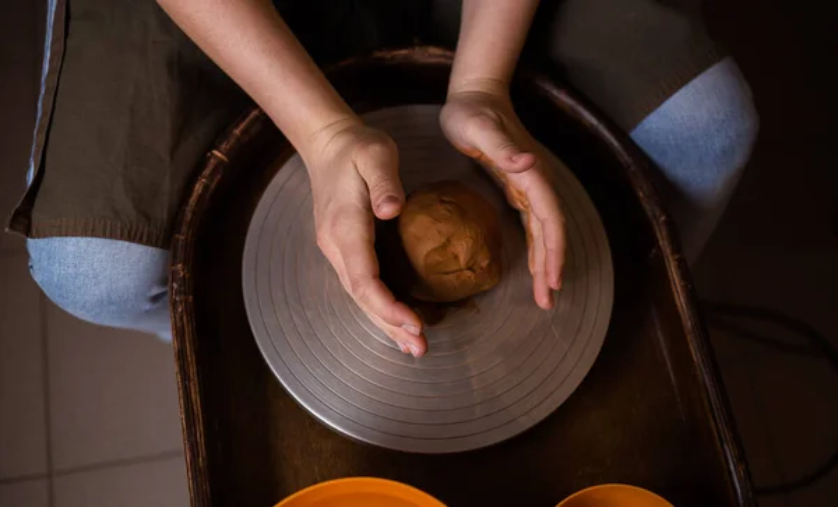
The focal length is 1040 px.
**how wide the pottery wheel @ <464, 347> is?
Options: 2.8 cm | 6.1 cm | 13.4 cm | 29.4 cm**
29.4 cm

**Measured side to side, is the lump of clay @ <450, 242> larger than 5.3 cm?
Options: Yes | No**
Yes

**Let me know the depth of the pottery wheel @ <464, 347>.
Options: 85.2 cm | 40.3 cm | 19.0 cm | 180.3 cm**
85.2 cm

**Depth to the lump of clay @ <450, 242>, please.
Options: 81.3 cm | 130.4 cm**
81.3 cm

